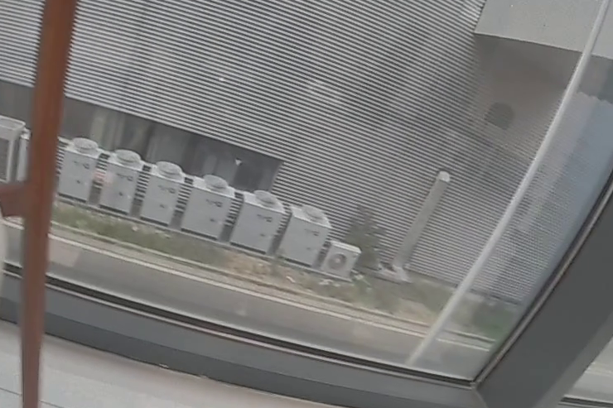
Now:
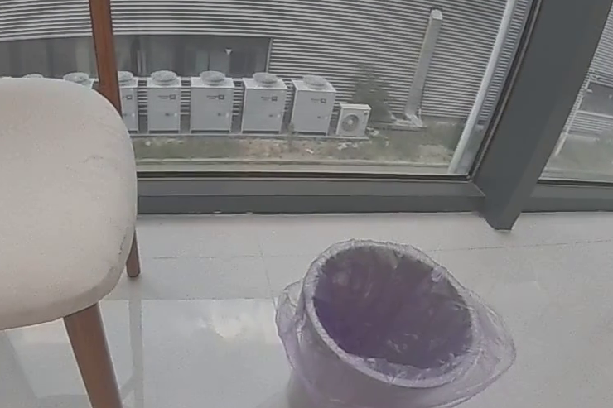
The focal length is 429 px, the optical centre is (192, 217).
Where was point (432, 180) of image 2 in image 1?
[432, 380]
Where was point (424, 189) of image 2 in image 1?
[421, 389]
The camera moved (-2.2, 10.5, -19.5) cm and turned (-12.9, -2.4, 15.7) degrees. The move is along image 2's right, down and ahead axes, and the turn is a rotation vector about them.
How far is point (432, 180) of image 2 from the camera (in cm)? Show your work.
In image 1: (432, 380)
Lens distortion: too large to triangulate
Estimated depth: about 101.9 cm
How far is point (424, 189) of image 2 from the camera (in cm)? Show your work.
In image 1: (421, 389)
Lens distortion: too large to triangulate
Estimated depth: about 99.3 cm
